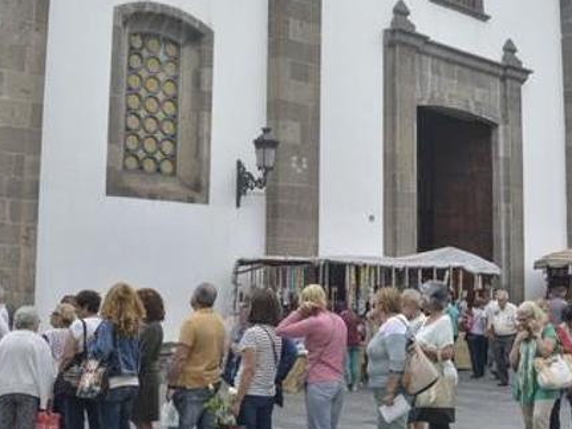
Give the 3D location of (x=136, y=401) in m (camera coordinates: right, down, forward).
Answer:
(-1.25, 1.56, 6.92)

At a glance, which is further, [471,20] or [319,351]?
[471,20]

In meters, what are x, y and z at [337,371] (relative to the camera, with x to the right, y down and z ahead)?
(0.41, 1.23, 6.49)

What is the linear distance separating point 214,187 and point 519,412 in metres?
6.06

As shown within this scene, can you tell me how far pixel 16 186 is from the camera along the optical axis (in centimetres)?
1181

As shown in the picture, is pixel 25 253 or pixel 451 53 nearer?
pixel 25 253

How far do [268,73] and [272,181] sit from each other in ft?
6.52

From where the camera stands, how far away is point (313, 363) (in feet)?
21.2

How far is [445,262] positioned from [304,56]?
15.1 ft

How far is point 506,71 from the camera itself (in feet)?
63.5

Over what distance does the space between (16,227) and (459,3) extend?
11.6 meters

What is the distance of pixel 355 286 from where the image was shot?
569 inches

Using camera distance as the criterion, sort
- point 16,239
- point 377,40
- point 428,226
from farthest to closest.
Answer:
point 428,226 → point 377,40 → point 16,239

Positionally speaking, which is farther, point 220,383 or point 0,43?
point 0,43

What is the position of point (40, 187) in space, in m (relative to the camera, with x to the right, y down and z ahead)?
(-3.58, -0.39, 12.12)

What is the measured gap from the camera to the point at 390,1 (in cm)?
1712

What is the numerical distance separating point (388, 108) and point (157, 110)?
16.8 feet

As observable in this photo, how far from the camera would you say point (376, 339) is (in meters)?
6.63

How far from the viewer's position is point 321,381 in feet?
20.9

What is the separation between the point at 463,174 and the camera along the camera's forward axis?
1978 centimetres

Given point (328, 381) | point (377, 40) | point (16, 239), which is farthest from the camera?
point (377, 40)

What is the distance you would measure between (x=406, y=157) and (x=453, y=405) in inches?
396

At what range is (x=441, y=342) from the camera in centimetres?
681
